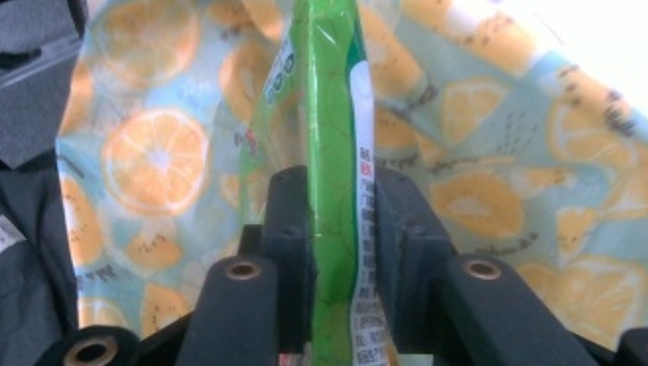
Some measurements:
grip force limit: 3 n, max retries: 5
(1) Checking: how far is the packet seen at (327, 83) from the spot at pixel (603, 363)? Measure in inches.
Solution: 2.5 inches
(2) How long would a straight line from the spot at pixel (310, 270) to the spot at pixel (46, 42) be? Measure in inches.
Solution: 61.7 inches
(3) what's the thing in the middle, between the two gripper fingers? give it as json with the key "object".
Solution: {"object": "green plastic packet"}
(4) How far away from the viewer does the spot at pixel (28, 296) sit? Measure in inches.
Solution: 11.9 inches
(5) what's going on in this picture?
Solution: a dark two-fingered gripper is holding a shiny green packet above a light blue cloth or bag printed with orange citrus fruit.
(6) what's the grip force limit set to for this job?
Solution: the grip force limit is 3 n.
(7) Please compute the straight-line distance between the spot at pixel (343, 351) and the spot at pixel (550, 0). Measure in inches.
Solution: 12.0 inches
